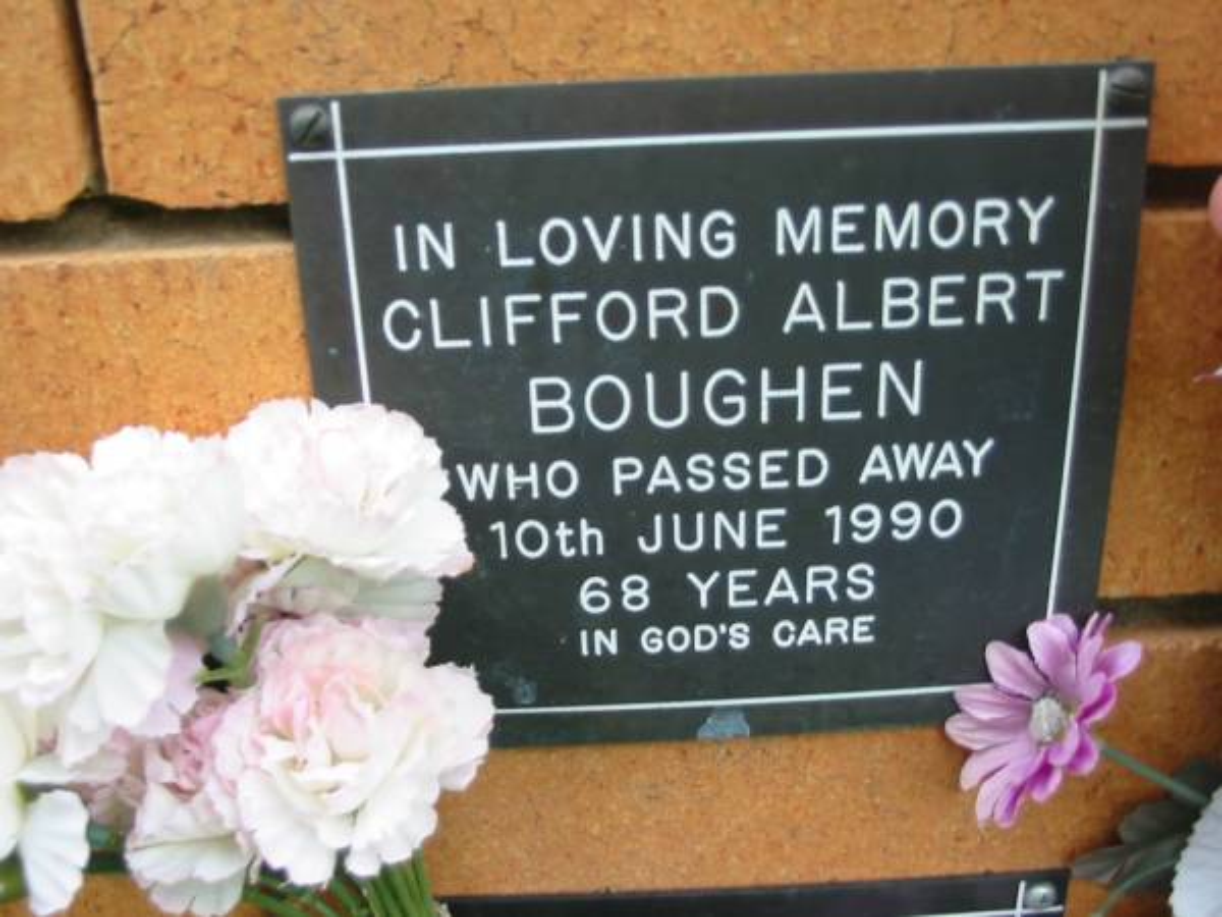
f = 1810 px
Does the white carnation located at (349, 744) fit in 0.93 inches of space side to side? Yes or no? Answer: No.
What's the black memorial plaque located at (740, 375)'s width? No need to be exact. Say it as you would aloud. Answer: Eight inches.
What's the distance to the purple daisy flower located at (1037, 714) from the camera position? No need to be exact. Say it as you would aloud. Answer: Eighteen inches.
